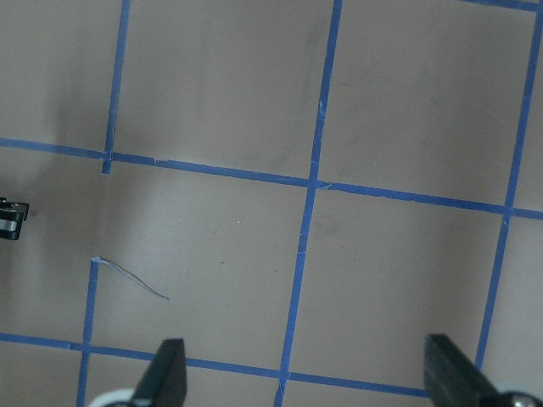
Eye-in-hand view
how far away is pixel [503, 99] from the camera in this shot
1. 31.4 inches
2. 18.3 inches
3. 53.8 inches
2.
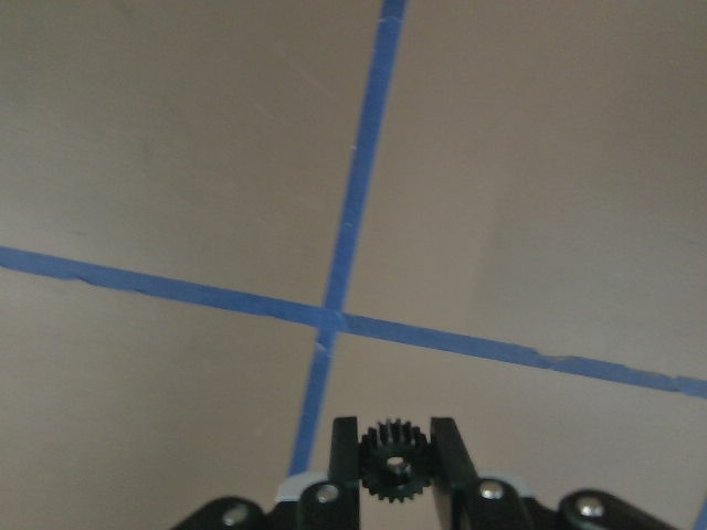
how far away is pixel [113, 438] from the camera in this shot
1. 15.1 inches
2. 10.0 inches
2.
